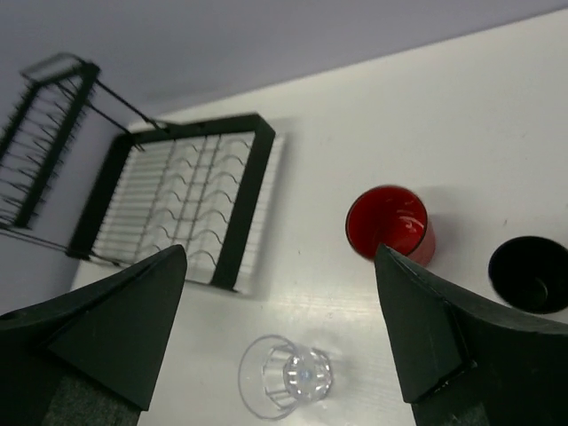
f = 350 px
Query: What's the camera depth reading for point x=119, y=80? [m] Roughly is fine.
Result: 0.73
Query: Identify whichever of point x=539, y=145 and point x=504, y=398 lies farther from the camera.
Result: point x=539, y=145
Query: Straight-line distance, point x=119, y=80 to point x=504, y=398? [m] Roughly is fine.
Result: 0.84
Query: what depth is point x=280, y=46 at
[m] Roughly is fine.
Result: 0.58
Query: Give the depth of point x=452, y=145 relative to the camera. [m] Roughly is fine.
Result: 0.46
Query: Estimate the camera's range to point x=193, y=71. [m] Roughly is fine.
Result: 0.67
